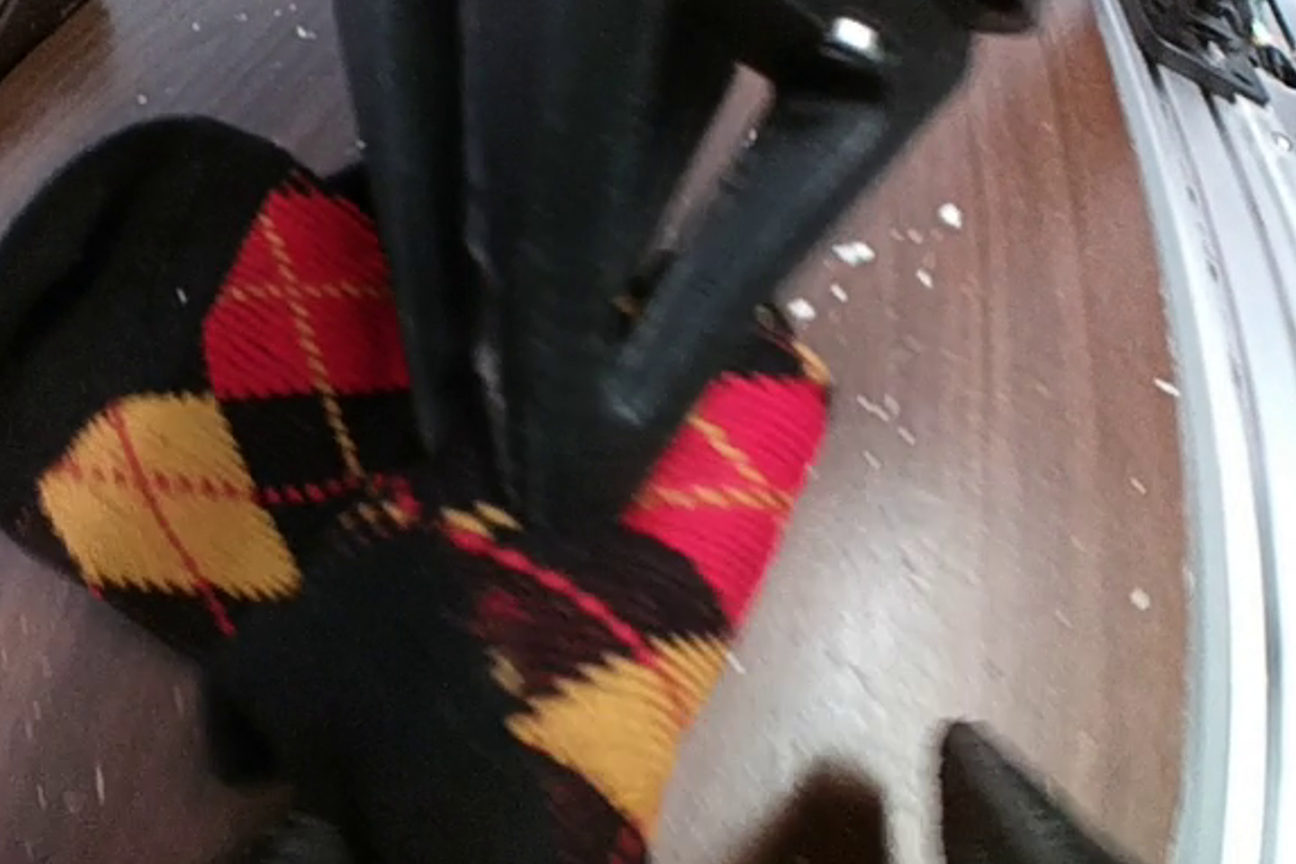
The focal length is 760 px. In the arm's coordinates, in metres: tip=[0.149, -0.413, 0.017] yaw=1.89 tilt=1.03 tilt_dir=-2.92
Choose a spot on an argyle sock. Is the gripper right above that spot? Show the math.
Argyle sock: pixel (471, 684)
Where the gripper would land: (676, 767)
Error right in the picture ≈ -0.024 m
Error up in the picture ≈ 0.004 m
Picture right, in the arm's axes = (cos(yaw), sin(yaw)) = (cos(1.89), sin(1.89)) = (-0.314, 0.949)
Picture up, in the arm's axes = (-sin(yaw), cos(yaw)) = (-0.949, -0.314)
Move = error right × picture right + error up × picture up = -0.024 × (-0.314, 0.949) + 0.004 × (-0.949, -0.314) = (0.004, -0.024) m
Target = tip + move = (0.149, -0.413) + (0.004, -0.024) = (0.153, -0.437) m
Length of the move = √(0.004² + (-0.024)²) = 0.024 m
Lined up (within 0.02 m)? 0.024 ≥ 0.02, so no
